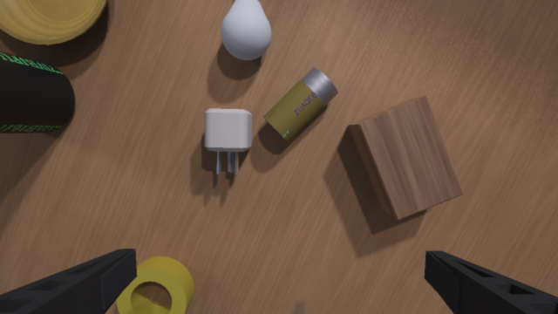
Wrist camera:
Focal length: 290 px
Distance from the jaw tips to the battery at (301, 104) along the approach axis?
It's 10.6 centimeters.
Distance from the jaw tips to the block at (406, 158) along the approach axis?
It's 9.7 centimeters.
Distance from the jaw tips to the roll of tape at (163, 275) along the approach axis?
It's 11.2 centimeters.
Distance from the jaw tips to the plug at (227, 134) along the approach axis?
It's 10.0 centimeters.
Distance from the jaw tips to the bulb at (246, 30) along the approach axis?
It's 9.9 centimeters.
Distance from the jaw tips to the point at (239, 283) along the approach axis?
It's 13.0 centimeters.
